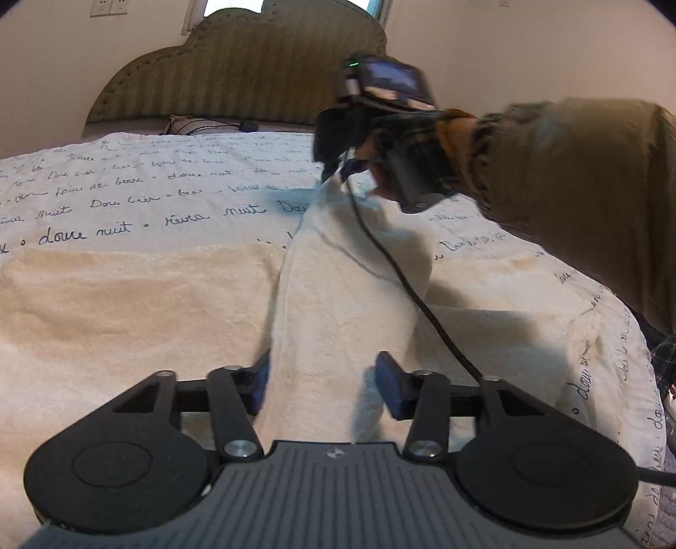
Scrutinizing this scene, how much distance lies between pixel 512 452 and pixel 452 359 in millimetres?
125

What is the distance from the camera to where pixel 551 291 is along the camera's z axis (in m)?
0.328

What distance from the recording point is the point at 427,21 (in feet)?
5.142

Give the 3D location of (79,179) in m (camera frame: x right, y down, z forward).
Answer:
(-0.318, -0.130, 0.282)

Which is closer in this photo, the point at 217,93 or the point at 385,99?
the point at 385,99

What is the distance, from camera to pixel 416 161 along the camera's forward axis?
0.796 ft

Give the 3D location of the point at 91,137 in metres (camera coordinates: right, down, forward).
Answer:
(-1.040, -0.629, 0.946)

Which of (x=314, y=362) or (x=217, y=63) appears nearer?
(x=314, y=362)

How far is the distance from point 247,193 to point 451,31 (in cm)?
247.3

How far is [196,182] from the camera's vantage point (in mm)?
338

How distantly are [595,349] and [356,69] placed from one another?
0.372 meters

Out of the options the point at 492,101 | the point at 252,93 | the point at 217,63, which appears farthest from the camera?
the point at 492,101

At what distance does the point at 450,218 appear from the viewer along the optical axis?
1.470ft

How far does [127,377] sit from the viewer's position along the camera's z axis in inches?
4.49

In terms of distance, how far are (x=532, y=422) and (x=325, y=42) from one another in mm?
1818

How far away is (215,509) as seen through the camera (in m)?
0.042

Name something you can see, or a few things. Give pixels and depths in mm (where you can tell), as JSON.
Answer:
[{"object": "olive padded headboard", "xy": [254, 72], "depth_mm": 1221}, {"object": "olive sleeve", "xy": [571, 169]}, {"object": "black cable", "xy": [402, 275]}, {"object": "pillow", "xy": [190, 125], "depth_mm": 1019}]

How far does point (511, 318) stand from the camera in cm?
22.5
